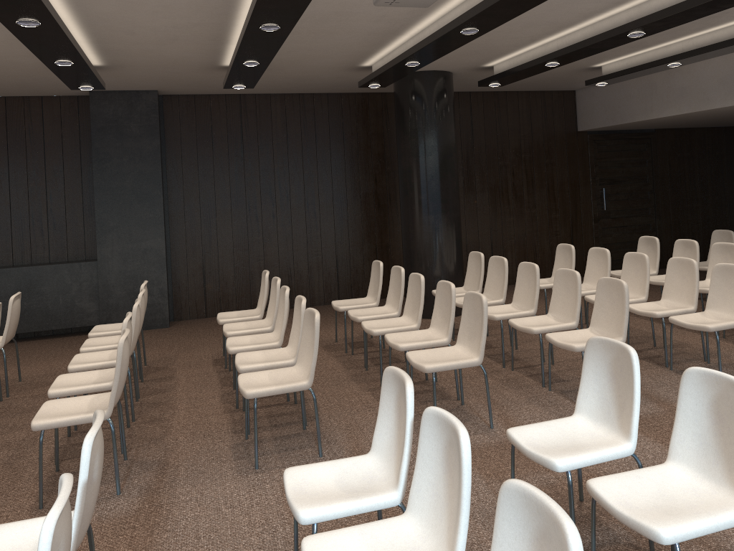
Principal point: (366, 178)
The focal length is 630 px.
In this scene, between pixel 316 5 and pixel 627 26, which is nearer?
pixel 316 5

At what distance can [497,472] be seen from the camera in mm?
3704

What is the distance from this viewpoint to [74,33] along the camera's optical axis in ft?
17.5

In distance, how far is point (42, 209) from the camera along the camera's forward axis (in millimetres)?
8287

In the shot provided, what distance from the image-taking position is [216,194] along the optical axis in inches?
351

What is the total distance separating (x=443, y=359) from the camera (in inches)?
177

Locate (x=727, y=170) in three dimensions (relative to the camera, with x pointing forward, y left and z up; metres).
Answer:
(11.50, -6.59, 0.15)

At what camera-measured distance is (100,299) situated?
8.10m

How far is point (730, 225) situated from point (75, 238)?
1099cm

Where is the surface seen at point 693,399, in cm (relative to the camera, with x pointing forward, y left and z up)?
(264, -137, -93)

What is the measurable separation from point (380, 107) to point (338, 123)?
71 cm

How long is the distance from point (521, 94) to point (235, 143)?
4.71 m

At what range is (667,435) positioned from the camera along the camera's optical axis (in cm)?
410

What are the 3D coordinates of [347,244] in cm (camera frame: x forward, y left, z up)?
(944, 30, -99)

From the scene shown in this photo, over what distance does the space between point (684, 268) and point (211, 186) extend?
6.05 metres

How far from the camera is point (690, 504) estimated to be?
238 cm

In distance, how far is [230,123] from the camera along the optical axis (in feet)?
29.5

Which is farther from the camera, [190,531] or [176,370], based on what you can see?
[176,370]

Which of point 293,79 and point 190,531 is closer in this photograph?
point 190,531

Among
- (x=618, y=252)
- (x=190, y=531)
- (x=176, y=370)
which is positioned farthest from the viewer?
(x=618, y=252)

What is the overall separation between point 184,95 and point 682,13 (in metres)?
6.40

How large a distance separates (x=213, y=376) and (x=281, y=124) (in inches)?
165

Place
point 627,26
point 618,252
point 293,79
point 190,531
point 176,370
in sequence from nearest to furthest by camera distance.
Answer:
1. point 190,531
2. point 627,26
3. point 176,370
4. point 293,79
5. point 618,252
